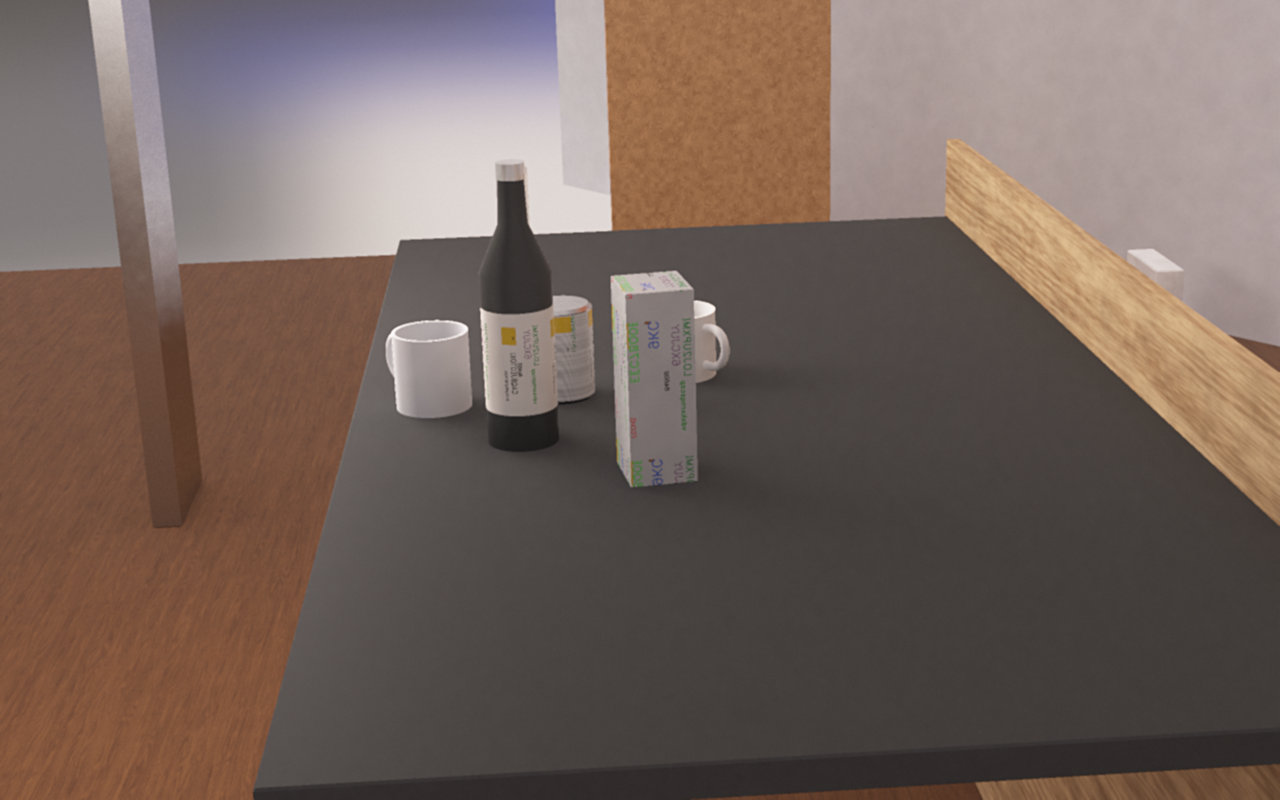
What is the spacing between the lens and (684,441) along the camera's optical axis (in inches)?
70.27

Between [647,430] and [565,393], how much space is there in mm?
283

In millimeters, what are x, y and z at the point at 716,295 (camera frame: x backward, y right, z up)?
(-2484, 105, 144)

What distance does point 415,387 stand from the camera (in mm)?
2007

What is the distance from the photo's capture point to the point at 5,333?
565.8 centimetres

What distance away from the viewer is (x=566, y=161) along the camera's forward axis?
7600mm

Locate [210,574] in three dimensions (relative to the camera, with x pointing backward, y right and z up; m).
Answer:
(-3.799, -0.904, -0.367)

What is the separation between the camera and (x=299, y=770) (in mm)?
1277

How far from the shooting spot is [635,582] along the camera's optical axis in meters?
1.57

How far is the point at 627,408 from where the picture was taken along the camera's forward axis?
177.0cm

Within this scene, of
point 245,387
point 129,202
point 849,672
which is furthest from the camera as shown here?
point 245,387

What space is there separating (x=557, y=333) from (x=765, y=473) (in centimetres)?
33.1

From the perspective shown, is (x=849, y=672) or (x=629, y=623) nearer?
(x=849, y=672)

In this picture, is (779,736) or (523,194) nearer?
(779,736)

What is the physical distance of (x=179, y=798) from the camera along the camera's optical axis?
115.38 inches

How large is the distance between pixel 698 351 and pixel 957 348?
340mm

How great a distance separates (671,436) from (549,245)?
1.07 m
